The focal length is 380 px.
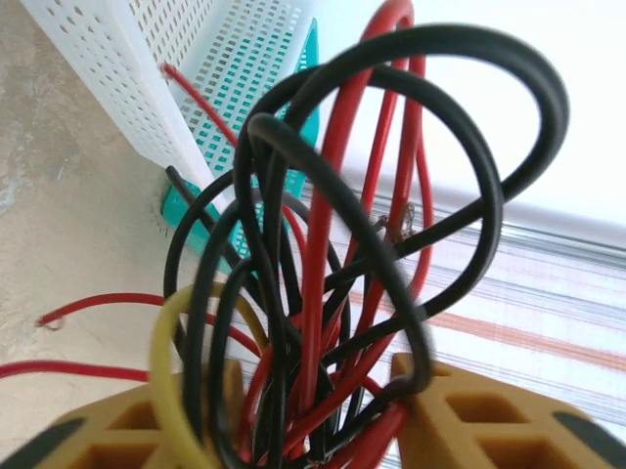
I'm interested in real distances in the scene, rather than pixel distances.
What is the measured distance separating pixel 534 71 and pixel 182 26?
15.98 inches

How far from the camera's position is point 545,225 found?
938mm

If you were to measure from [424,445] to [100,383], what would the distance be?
0.423 meters

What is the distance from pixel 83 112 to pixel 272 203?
0.281 meters

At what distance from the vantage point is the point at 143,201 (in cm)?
39.7

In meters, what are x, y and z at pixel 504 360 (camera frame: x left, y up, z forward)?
(-0.416, -0.273, 0.806)

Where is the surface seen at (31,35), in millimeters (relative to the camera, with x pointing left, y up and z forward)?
(174, 123, 237)

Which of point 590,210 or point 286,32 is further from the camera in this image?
point 590,210

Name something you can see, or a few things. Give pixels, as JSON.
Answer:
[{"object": "cables", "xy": [313, 244]}]

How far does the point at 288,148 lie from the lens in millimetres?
62

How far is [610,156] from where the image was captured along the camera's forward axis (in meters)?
0.721

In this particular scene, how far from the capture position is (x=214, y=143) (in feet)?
1.266

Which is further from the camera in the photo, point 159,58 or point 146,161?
point 146,161

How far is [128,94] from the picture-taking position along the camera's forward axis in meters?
0.248

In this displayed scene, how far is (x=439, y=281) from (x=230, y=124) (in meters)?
0.656

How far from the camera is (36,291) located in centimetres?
28.6

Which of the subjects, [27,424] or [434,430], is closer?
[434,430]

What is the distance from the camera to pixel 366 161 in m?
0.935
